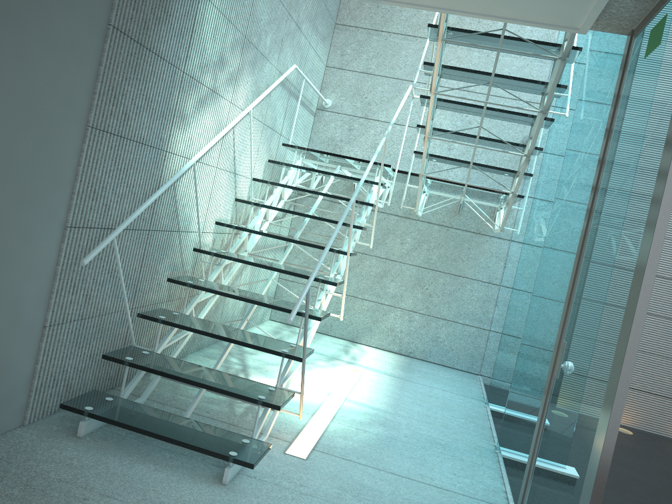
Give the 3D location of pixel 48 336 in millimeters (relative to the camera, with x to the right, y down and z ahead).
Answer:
(-1148, 335, 2369)

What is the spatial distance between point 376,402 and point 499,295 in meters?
1.78

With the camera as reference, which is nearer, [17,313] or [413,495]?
[17,313]

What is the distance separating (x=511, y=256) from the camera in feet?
15.7

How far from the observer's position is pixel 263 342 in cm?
280

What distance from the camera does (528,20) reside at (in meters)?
2.31

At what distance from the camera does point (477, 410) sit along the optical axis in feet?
13.5

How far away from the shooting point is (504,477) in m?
2.92

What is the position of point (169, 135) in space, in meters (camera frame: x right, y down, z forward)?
(-0.83, -0.58, 2.94)

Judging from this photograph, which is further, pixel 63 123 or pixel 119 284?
pixel 119 284

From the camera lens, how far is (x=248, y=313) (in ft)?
10.3

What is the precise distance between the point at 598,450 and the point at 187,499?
1360 mm

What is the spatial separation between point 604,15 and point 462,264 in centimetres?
319

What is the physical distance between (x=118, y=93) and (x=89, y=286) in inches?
32.7

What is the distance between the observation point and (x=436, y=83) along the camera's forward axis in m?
3.41

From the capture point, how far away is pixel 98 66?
2.28 meters

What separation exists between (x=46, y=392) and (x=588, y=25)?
2.59 m

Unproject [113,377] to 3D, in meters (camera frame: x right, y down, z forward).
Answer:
(-1.11, 0.62, 2.95)

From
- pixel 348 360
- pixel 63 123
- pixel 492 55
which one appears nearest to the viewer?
pixel 63 123

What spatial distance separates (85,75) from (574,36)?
7.24 ft

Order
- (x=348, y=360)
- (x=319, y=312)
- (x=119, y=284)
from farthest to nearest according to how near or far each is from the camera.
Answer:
(x=348, y=360) → (x=319, y=312) → (x=119, y=284)

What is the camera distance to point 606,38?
2814 mm

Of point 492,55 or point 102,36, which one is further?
point 492,55
